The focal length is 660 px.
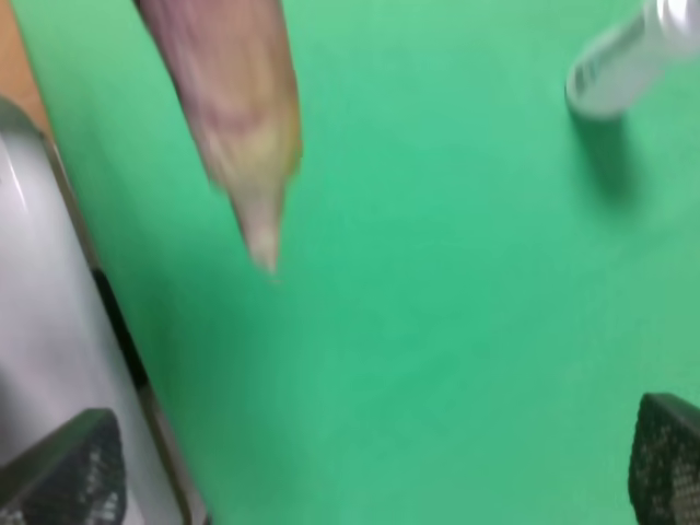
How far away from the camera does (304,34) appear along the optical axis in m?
0.438

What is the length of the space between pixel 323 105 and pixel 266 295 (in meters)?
0.129

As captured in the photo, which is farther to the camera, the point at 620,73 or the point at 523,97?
the point at 523,97

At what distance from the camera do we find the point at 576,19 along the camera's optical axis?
0.460 m

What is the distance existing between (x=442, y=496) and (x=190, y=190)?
24.5 cm

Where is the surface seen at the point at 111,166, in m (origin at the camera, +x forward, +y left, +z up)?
(0.418, 0.150, 0.060)

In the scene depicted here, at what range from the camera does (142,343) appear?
40.7 cm

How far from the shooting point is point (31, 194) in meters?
0.586

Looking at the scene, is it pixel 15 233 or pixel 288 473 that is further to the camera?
pixel 15 233

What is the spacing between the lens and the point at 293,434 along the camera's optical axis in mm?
407

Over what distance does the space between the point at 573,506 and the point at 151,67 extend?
0.382 meters

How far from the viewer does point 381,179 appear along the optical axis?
432 mm

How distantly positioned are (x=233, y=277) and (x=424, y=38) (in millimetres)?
203

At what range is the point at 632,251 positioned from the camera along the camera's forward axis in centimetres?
44.3

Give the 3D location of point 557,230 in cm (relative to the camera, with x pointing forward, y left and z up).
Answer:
(44.0, -13.5, 2.2)

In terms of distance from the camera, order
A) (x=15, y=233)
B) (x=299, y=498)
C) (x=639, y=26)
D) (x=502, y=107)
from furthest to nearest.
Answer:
(x=15, y=233) → (x=502, y=107) → (x=299, y=498) → (x=639, y=26)

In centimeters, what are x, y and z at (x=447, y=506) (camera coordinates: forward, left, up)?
(40.9, -5.8, -14.8)

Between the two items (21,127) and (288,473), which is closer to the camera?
(288,473)

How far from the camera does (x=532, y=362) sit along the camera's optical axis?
0.426 metres

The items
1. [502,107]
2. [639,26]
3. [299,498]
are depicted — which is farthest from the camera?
[502,107]

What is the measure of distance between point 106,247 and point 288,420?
0.508 ft

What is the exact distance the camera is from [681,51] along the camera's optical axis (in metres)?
0.350

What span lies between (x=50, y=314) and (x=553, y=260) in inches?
16.07
